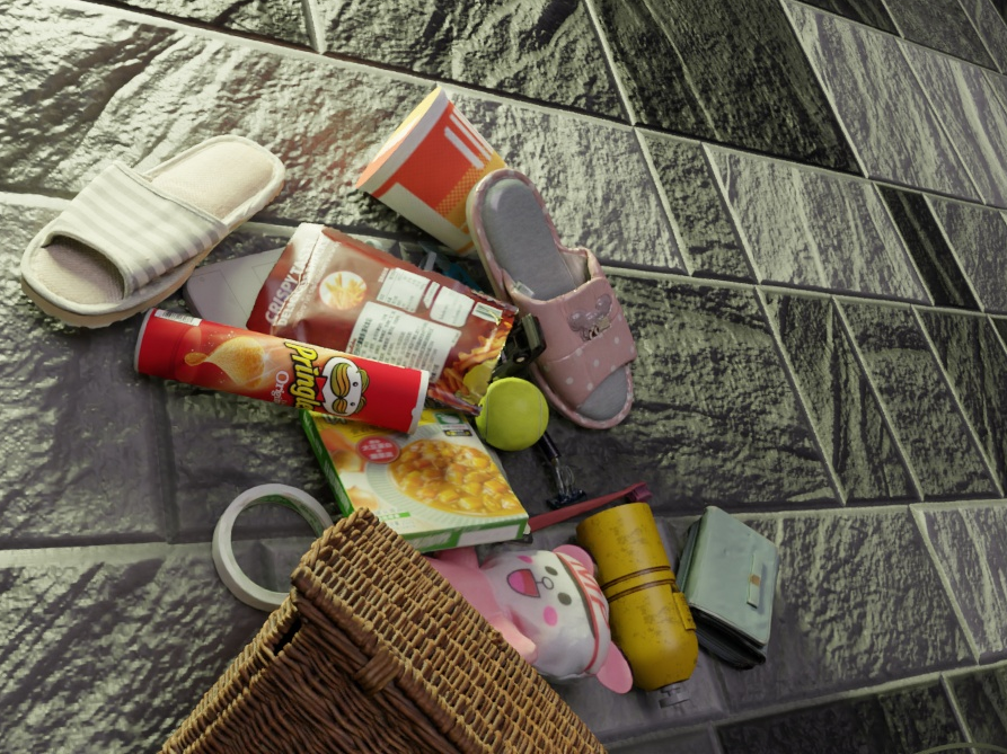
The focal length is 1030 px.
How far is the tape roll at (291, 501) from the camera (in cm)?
76.7
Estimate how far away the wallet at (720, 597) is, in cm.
97.0
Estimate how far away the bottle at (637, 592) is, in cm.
88.5
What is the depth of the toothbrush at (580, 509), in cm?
92.9
